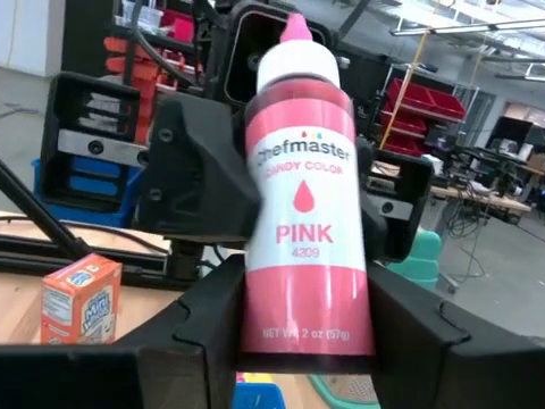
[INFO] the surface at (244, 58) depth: 17.9cm.
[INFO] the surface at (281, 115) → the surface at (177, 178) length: 6.4cm.
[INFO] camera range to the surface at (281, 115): 9.7cm.
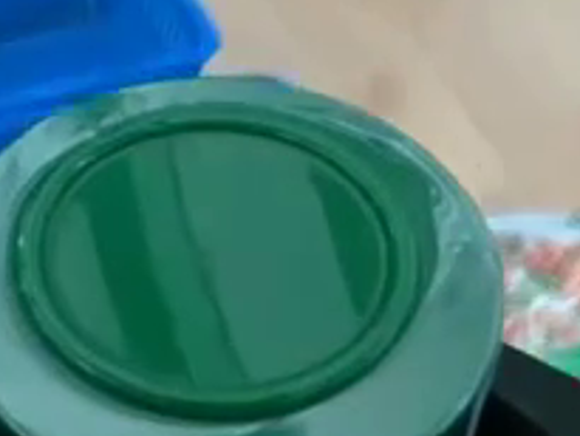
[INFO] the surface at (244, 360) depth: 6.3cm.
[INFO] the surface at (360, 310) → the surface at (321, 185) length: 1.2cm.
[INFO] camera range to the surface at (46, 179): 7.4cm.
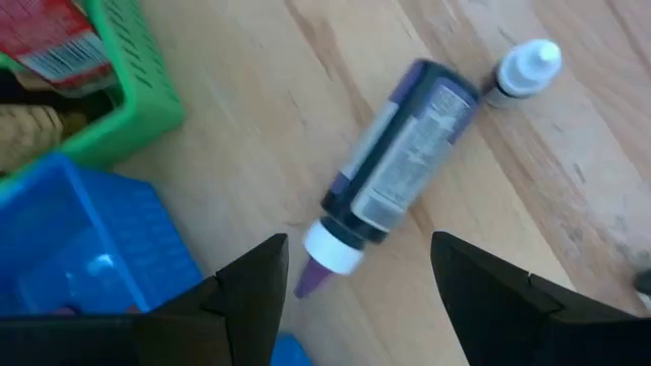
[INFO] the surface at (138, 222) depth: 15.4cm.
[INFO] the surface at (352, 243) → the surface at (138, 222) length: 10.1cm.
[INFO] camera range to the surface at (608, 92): 13.5cm.
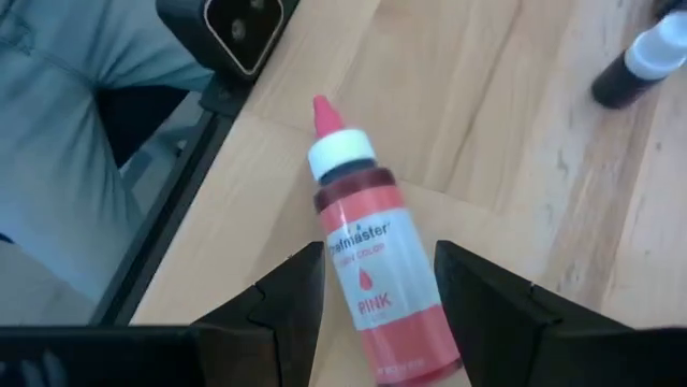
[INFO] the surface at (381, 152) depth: 16.1cm.
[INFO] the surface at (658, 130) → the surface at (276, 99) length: 17.4cm.
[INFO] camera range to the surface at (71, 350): 3.4cm.
